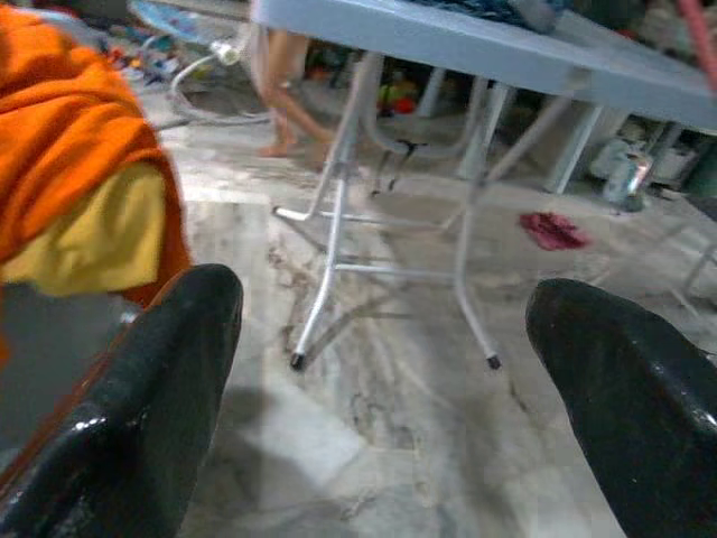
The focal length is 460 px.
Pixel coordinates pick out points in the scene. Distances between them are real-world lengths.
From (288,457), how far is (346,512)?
14.6 centimetres

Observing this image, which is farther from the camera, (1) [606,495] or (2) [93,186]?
(2) [93,186]

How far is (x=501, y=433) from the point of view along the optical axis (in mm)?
1016

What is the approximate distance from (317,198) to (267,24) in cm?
69.6

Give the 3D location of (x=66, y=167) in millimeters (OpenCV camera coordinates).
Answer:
(-210, -71, 324)

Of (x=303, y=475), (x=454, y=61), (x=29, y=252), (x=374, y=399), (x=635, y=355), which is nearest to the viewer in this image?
(x=635, y=355)

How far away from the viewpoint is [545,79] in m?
0.55

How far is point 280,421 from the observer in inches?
36.22

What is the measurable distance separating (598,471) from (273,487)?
2.826 ft

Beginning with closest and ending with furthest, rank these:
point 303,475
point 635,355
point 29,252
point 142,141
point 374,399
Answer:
1. point 635,355
2. point 29,252
3. point 142,141
4. point 303,475
5. point 374,399

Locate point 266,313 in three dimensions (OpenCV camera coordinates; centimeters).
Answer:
(-23.7, 11.2, 113.0)

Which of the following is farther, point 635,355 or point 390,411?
point 390,411

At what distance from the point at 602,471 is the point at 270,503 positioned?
33.63 inches

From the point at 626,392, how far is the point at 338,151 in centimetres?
95.7

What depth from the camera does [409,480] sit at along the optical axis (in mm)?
889

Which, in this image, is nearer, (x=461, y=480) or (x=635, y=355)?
(x=635, y=355)

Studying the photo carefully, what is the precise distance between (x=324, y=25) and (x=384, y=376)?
77.4cm

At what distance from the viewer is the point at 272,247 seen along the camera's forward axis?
132.4cm

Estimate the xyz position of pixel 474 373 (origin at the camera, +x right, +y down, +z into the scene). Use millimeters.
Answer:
(277, 262, 1131)

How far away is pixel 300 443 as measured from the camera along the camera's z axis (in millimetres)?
898

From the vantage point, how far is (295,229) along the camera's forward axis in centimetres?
141.3

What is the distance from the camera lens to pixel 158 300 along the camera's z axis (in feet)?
0.26

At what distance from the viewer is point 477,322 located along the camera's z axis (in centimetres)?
117.2
